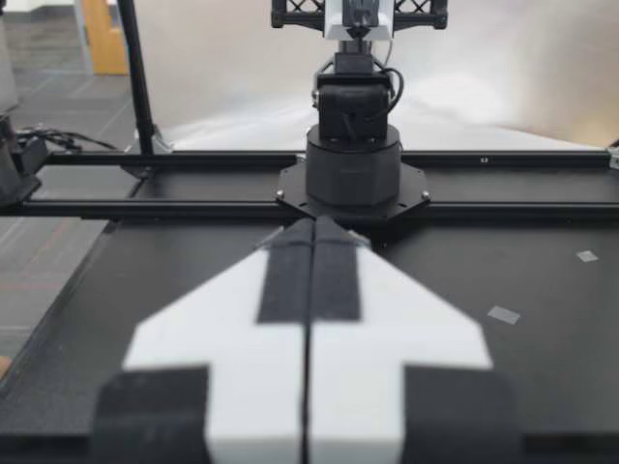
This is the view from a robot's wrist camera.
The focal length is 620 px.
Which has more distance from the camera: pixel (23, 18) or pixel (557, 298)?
pixel (23, 18)
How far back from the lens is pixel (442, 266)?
27.9 inches
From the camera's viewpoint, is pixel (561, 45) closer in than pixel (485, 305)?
no
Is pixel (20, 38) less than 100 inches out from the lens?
no
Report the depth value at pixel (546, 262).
28.0 inches
